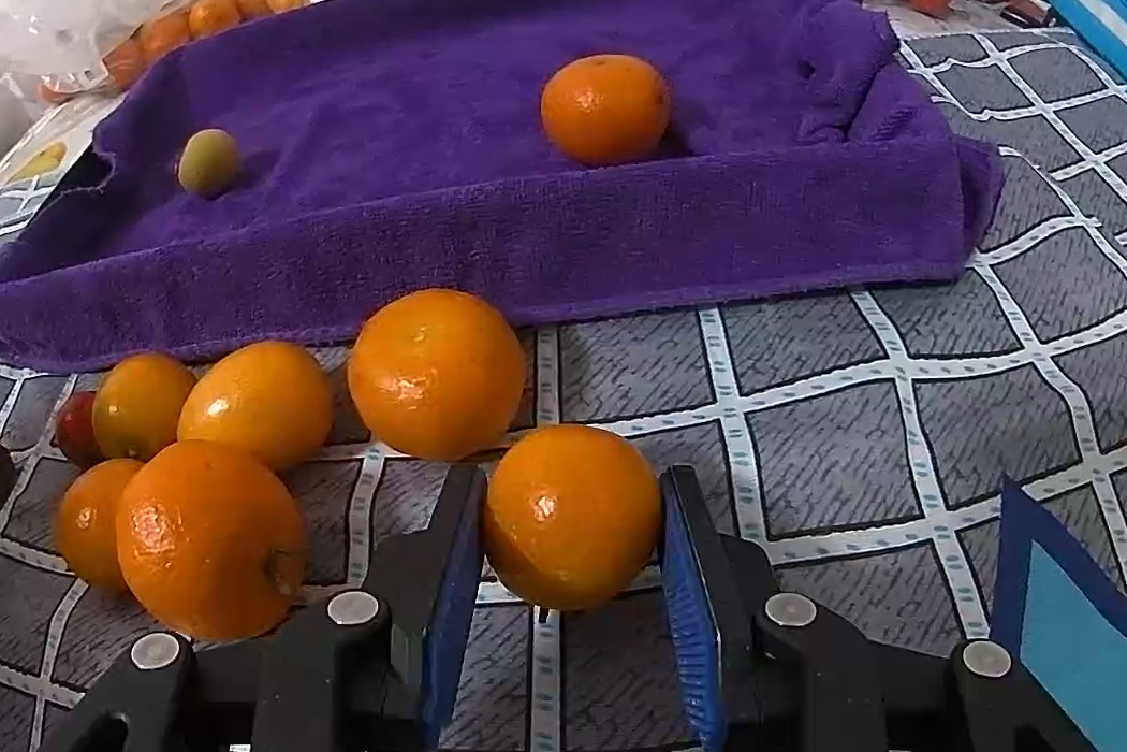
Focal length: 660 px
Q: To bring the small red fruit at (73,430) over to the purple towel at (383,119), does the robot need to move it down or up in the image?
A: up
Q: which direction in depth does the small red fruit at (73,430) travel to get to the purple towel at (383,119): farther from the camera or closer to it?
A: farther
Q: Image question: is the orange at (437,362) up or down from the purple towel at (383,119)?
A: down
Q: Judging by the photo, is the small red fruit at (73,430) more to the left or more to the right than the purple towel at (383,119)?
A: left
